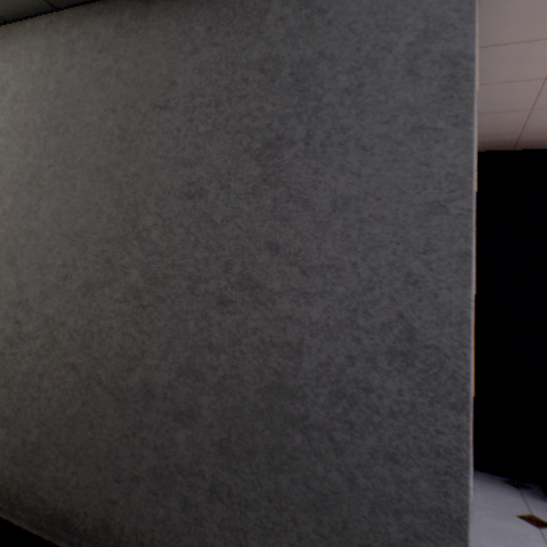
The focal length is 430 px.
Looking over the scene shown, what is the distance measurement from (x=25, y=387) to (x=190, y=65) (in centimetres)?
196

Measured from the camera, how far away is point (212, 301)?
1.96 m

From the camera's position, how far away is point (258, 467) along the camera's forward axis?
1823mm

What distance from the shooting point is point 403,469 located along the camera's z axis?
1.66 meters

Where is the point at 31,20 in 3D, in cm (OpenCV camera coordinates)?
(-170, -177, 263)

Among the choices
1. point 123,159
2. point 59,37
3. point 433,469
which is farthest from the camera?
point 59,37

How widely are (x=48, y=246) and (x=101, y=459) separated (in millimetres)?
1162

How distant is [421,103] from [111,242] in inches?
64.0

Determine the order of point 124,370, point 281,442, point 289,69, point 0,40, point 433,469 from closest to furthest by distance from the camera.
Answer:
point 433,469, point 281,442, point 289,69, point 124,370, point 0,40

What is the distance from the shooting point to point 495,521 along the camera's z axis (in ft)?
10.6

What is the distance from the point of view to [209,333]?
6.40ft

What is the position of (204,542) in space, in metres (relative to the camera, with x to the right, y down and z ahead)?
(-0.30, 1.08, 1.87)

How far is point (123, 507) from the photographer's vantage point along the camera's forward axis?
2006 mm

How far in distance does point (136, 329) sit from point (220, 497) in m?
0.81

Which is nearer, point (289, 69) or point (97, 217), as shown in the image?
point (289, 69)

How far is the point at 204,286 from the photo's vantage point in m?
1.98

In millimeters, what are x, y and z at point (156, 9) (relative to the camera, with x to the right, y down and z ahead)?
(-684, -1544, 2259)

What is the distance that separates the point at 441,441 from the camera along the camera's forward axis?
1.63m

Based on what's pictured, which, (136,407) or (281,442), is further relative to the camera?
(136,407)

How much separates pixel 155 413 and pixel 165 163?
1.22m

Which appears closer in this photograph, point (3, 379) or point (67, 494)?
point (67, 494)

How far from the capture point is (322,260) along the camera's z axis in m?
1.81

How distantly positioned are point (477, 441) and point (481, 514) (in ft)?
3.59
